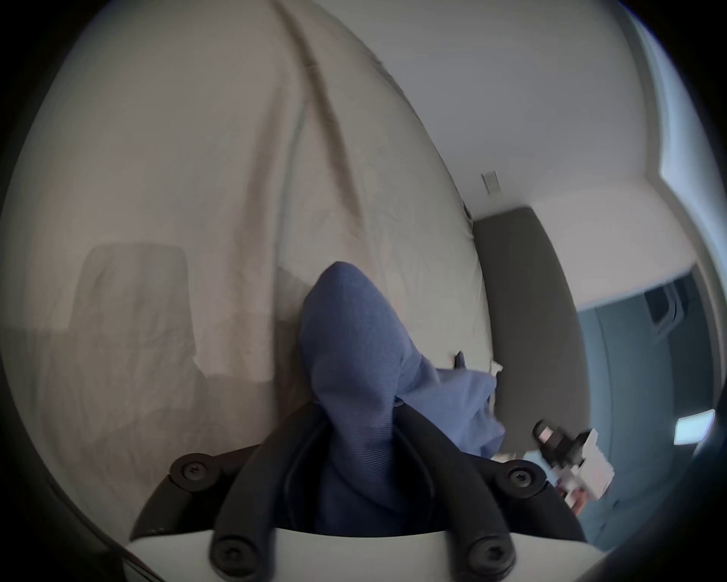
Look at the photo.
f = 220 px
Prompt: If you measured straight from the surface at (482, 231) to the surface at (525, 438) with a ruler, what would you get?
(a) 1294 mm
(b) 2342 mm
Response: a

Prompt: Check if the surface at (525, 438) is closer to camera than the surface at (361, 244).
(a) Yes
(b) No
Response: b

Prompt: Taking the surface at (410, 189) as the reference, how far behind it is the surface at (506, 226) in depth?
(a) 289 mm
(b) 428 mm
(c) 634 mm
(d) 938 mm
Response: d

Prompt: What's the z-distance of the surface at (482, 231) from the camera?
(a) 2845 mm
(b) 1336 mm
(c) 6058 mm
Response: b

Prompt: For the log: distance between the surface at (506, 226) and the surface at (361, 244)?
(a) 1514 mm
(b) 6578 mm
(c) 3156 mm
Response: a

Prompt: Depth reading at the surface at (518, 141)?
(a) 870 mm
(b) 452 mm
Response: a

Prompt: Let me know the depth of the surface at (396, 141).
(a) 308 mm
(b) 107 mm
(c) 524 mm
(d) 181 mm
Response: a

